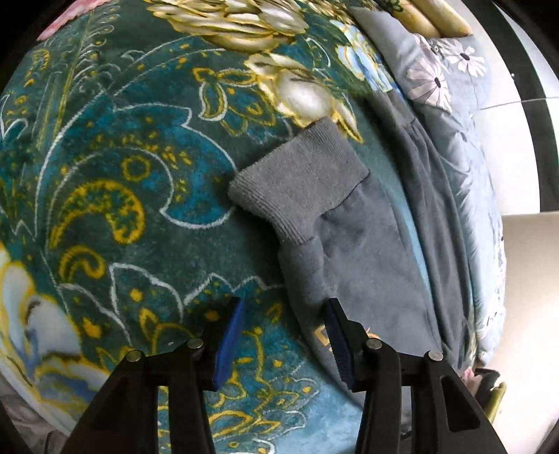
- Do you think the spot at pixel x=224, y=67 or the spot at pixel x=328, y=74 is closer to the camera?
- The spot at pixel x=224, y=67.
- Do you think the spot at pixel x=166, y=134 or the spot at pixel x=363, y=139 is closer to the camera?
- The spot at pixel x=166, y=134.
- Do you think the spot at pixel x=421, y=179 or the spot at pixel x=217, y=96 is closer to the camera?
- The spot at pixel x=217, y=96.
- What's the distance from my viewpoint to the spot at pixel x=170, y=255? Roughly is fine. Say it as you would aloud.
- Ten centimetres.
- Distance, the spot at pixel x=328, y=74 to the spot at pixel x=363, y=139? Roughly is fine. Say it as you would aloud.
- Eight centimetres.
